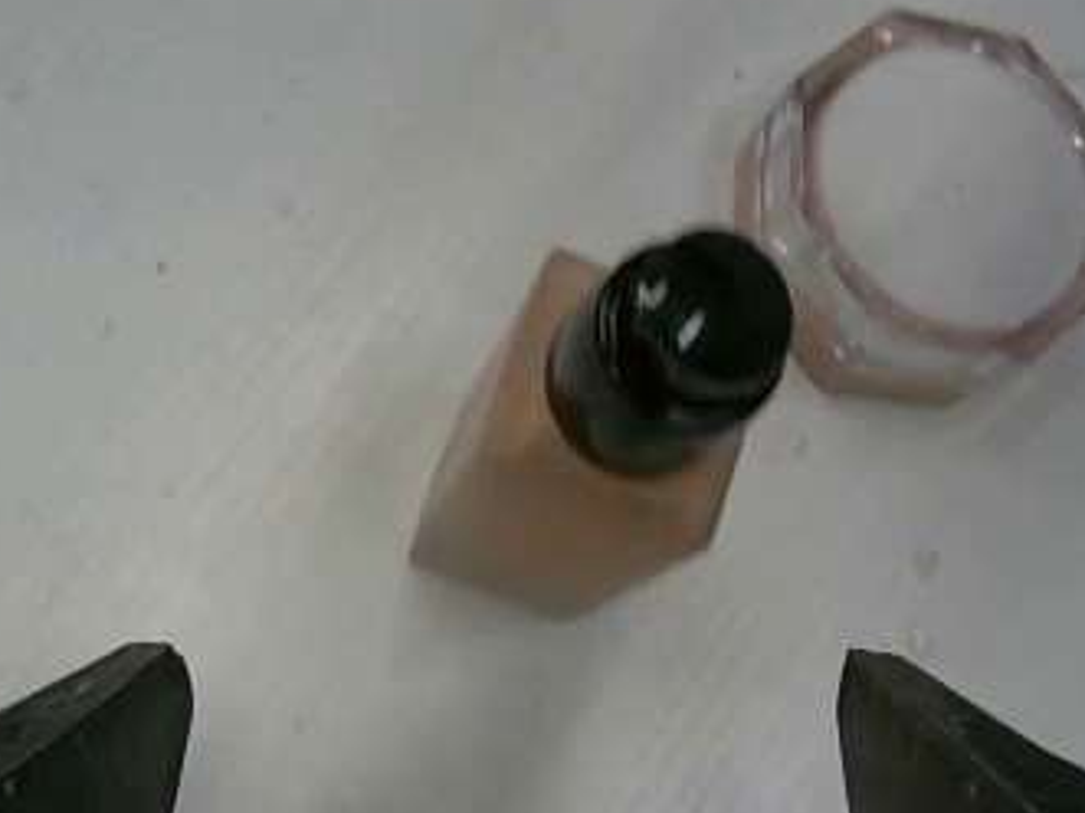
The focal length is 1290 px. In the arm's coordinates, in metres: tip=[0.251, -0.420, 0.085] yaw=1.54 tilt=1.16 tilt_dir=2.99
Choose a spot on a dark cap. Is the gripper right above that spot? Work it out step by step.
Dark cap: pixel (676, 352)
Where the gripper would land: (418, 740)
Offset right in the image ≈ 0.011 m
Offset up in the image ≈ 0.029 m
Image right, in the arm's axes = (cos(yaw), sin(yaw)) = (cos(1.54), sin(1.54)) = (0.031, 1.000)
Image up, in the arm's axes = (-sin(yaw), cos(yaw)) = (-1.000, 0.031)
Move = offset right * image right + offset up * image up = 0.011 * (0.031, 1.000) + 0.029 * (-1.000, 0.031) = (-0.029, 0.012) m
Target = tip + move = (0.251, -0.420) + (-0.029, 0.012) = (0.222, -0.408) m
Distance to move = sqrt((-0.029)^2 + 0.012^2) = 0.031 m
Lined up (within 0.02 m)? 0.031 >= 0.02, so no
